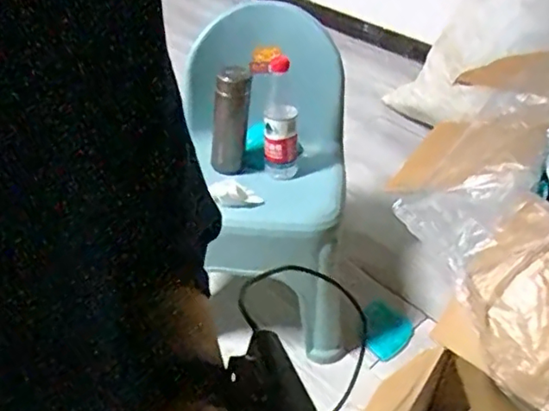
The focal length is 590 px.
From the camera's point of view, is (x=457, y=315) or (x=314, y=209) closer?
(x=457, y=315)

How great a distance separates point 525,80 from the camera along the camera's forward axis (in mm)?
809

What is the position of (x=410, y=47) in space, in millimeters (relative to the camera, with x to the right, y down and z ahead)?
(433, -501, 1865)

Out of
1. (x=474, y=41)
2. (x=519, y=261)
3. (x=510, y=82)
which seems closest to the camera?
(x=519, y=261)

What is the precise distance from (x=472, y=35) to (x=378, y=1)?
1.739 ft

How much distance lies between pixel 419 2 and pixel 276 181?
0.92 m

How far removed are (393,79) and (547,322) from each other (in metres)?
1.34

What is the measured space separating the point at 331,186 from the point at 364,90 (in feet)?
2.89

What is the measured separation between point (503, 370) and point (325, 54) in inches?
27.08

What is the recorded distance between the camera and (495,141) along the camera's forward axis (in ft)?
2.44

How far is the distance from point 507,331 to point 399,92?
1.22 metres

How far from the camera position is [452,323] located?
2.049 feet

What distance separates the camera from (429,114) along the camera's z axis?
1.60 meters

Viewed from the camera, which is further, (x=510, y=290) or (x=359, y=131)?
(x=359, y=131)

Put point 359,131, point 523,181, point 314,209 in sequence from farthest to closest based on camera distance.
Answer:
1. point 359,131
2. point 314,209
3. point 523,181

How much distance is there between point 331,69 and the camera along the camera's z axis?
3.575 feet

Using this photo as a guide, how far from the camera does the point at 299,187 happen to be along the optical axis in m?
1.05

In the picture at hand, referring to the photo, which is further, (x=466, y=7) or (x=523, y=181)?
(x=466, y=7)

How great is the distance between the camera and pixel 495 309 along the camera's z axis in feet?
2.01

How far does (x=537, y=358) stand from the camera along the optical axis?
56.9 cm

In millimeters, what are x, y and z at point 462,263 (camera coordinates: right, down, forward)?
(200, 62, 624)

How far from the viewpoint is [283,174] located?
3.519 ft

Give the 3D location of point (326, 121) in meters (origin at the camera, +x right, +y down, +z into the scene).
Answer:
(0.098, -0.158, 1.101)
